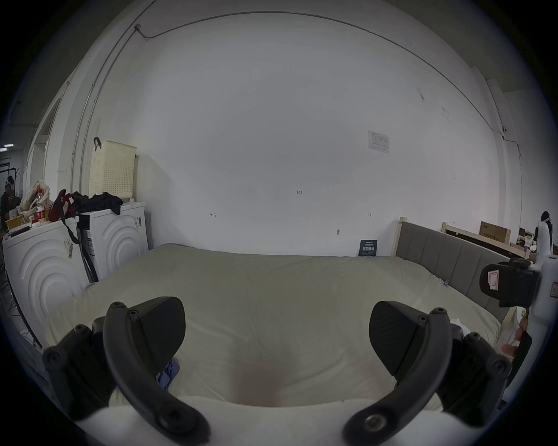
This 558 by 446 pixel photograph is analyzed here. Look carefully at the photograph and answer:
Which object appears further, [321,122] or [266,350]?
[321,122]

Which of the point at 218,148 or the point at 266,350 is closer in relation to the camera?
the point at 266,350

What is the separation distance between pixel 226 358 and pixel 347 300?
0.55m

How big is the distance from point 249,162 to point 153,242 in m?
1.12

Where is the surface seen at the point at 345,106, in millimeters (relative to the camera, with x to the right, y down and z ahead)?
(543, -966, 1066)

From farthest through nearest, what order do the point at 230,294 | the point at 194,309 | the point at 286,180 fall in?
the point at 286,180, the point at 230,294, the point at 194,309

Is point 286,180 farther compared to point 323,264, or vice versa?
point 286,180

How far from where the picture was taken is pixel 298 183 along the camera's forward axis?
3.853 feet

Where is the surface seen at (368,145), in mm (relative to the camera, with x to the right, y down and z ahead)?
(731, -646, 1132)

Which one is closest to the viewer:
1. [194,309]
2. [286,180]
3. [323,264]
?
[194,309]

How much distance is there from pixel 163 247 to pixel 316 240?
1.18m

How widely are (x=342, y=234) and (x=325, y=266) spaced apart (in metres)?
0.37

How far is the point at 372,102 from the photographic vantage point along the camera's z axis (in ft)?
3.45

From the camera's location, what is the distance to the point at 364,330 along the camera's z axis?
46.5 cm

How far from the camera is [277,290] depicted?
0.73m

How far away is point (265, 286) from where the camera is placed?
2.461ft

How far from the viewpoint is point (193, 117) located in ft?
3.41

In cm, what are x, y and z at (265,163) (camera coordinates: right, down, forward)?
(-10.1, -43.5, 114.1)

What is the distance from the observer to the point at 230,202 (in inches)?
46.52

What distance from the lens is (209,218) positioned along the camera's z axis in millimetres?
1196

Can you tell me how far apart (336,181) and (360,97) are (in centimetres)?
83.4

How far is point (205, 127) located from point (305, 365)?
1.50m

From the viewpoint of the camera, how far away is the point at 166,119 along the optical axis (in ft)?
3.36
